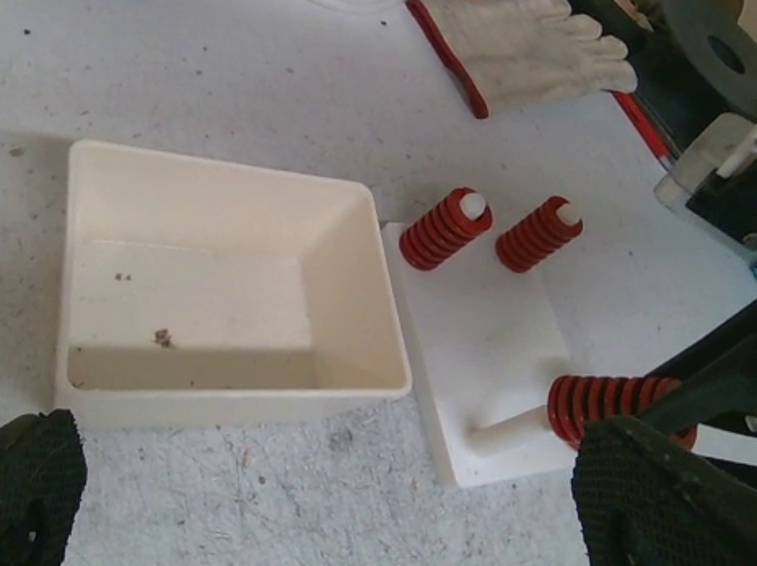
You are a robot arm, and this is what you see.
Do you know how wide the spring at (463,215) is? Round it. Tell me briefly.
Just about 1 inch.
Tell me how far into the scene the white base block at (489,353) sits, measured from the camera. Round it. Tell me briefly.
Somewhere near 15 inches.
From this vantage point, how far off is the spring at (463,215)? Round it. Tell me briefly.
Depth: 14 inches.
